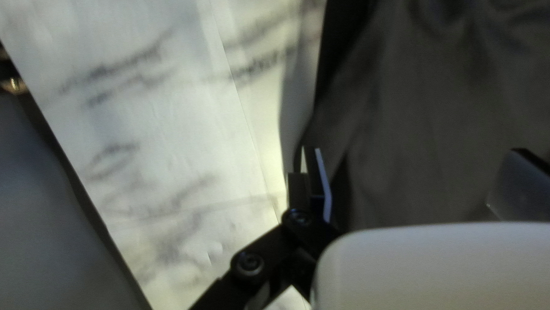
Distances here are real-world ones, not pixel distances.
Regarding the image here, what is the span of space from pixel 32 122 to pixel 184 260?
0.575 feet

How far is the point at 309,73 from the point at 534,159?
0.448ft

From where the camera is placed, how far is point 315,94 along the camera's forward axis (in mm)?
225

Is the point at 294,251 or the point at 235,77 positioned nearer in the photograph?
the point at 294,251

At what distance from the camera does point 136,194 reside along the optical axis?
0.885 feet

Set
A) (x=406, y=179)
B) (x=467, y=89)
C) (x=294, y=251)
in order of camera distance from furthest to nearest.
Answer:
(x=406, y=179), (x=467, y=89), (x=294, y=251)

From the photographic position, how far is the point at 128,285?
12.33 inches

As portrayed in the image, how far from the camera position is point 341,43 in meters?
0.21

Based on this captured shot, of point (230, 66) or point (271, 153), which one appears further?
point (271, 153)

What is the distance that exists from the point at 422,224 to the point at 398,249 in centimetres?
20.7

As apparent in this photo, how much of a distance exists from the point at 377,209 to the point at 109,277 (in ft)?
0.86

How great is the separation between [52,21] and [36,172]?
0.401 feet

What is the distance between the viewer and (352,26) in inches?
8.09

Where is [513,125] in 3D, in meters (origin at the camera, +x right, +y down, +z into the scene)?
(0.167, -0.027, 0.221)

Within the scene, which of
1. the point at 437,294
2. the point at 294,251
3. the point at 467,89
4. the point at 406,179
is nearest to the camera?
the point at 437,294

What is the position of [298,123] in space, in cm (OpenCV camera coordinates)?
(1.6, -3.0, 23.5)

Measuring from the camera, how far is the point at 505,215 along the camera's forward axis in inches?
5.46

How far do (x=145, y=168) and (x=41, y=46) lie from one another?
11.1 cm

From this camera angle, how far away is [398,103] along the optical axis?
8.77 inches

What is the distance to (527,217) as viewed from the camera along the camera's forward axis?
12.7 cm

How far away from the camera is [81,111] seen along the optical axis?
242 millimetres

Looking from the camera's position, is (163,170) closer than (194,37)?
No

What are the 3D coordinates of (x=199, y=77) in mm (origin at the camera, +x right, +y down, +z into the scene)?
(-56, -62, 226)
